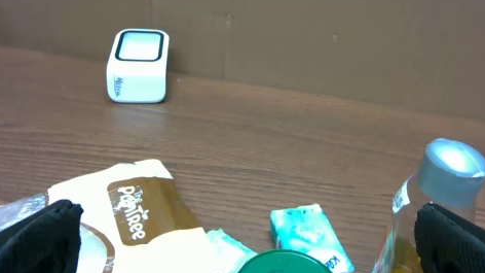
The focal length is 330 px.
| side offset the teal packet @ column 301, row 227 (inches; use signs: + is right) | 1.6 |
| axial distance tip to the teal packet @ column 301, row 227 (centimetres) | 14.9 |
